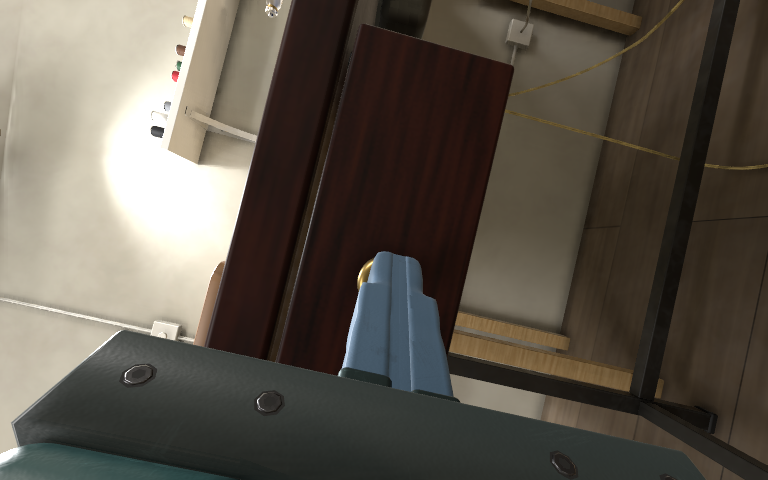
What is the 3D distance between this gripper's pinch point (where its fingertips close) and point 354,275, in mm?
32

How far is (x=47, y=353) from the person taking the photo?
1.004m

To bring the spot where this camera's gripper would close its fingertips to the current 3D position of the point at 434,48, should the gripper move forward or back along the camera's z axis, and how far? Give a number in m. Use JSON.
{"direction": "forward", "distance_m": 0.029}

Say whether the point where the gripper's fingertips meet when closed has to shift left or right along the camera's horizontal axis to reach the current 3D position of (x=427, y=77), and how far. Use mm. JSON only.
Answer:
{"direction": "right", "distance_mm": 19}

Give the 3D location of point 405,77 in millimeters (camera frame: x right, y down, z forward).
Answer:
(11, -86, 180)

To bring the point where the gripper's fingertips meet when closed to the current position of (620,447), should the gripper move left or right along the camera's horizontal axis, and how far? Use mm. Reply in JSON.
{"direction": "right", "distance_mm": 40}

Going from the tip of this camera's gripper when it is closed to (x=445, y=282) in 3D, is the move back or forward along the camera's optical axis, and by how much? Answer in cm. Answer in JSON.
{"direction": "forward", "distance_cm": 2.8}

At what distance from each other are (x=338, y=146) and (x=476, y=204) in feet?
0.259

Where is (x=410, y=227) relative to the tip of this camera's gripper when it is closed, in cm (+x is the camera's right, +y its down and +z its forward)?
(1.0, -2.2, 2.7)

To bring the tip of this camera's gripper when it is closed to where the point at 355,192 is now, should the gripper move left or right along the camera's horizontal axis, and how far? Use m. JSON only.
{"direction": "left", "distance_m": 0.019}

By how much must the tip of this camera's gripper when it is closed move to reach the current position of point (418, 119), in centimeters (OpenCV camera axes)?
(1.4, -7.9, 2.8)

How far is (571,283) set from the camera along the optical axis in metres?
1.110

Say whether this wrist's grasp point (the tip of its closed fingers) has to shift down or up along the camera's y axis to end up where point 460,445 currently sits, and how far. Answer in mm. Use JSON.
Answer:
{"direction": "down", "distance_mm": 19}

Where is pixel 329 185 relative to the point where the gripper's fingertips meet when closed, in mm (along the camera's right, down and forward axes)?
(-33, -43, 25)

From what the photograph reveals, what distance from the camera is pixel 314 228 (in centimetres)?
17.6

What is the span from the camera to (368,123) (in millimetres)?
178

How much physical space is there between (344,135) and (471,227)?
83mm

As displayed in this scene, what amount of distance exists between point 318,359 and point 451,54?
0.575 feet

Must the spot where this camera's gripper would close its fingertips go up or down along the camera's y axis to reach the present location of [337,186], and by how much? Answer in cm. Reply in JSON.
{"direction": "up", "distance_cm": 4.3}

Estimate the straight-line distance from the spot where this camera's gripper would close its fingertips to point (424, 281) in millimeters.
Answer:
33
